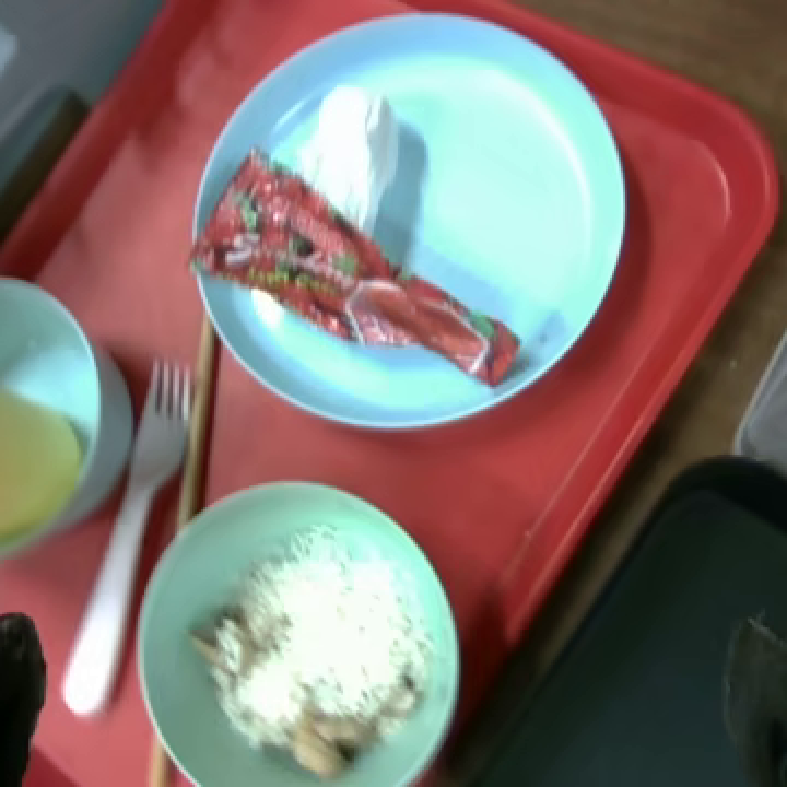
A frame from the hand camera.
Operator: how far the red tray at (492, 484) from gripper fingers
(in millimetres)
Robot: ~203 millimetres
Operator: Sighting down the gripper, is the pale mint-green bowl at (245, 527) within 50 millimetres of that line?
Robot: no
Operator: Along the approach axis only, how far from the fingertips to the pale mint-green bowl at (245, 527) in millimetres?
Robot: ~163 millimetres
